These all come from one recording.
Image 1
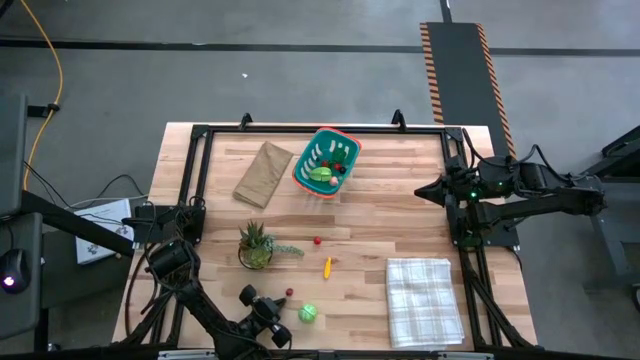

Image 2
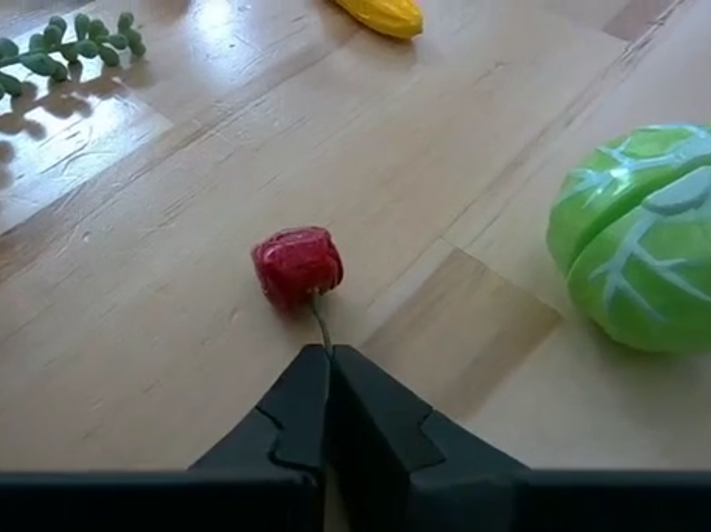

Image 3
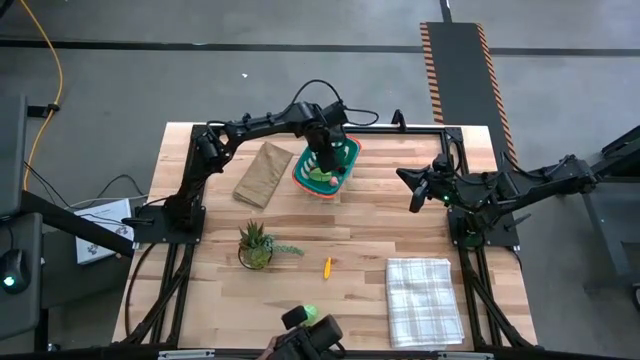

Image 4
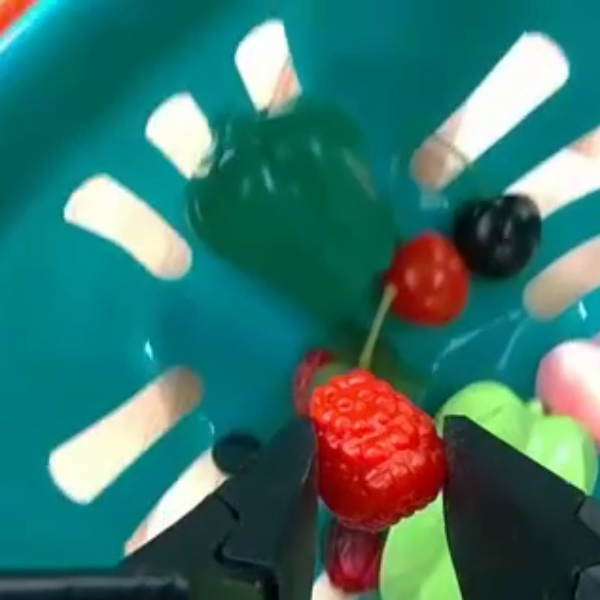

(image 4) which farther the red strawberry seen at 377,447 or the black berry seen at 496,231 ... The black berry.
